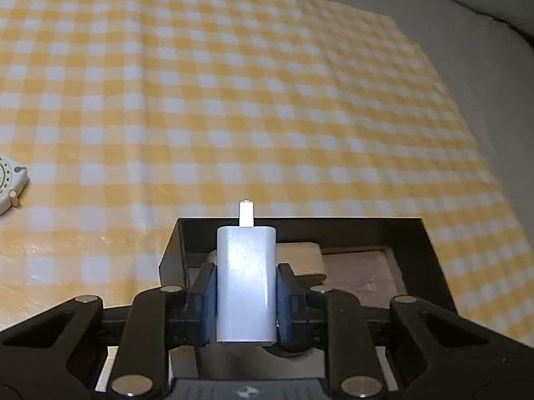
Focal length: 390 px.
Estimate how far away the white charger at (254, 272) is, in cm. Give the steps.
True size ≈ 2.0 cm
Endpoints: (217, 272), (275, 272)
Size in pixels = 275 − 217 = 58 px
Distance = focal length × true size ÷ size in pixels = 390 × 2.0 ÷ 58 = 13.4 cm
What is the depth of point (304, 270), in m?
0.26
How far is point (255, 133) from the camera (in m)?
0.37
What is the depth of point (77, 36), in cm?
36.7
